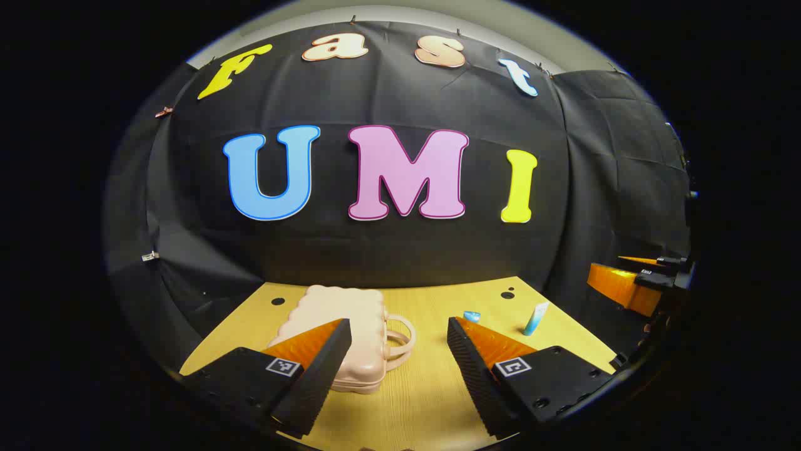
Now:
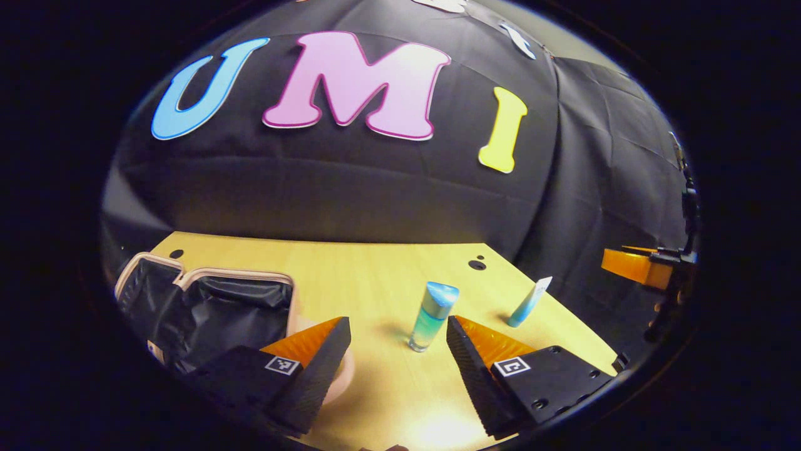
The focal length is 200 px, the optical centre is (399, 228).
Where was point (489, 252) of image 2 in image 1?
[519, 284]
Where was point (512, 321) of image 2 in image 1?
[526, 331]
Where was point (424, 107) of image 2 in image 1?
[456, 191]
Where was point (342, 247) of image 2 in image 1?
[410, 291]
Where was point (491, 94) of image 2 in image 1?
[505, 159]
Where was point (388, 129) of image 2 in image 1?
[434, 213]
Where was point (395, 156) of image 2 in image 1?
[441, 228]
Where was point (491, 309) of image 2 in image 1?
[513, 324]
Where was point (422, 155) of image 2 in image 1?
[458, 225]
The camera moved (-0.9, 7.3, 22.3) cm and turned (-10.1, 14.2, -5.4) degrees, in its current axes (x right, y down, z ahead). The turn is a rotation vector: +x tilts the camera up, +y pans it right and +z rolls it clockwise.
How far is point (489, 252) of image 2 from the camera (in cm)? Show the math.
In image 1: (519, 284)
Lens distortion: too large to triangulate
Depth: about 61.5 cm
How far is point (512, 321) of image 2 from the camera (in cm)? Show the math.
In image 1: (526, 331)
Lens distortion: too large to triangulate
Depth: about 30.4 cm
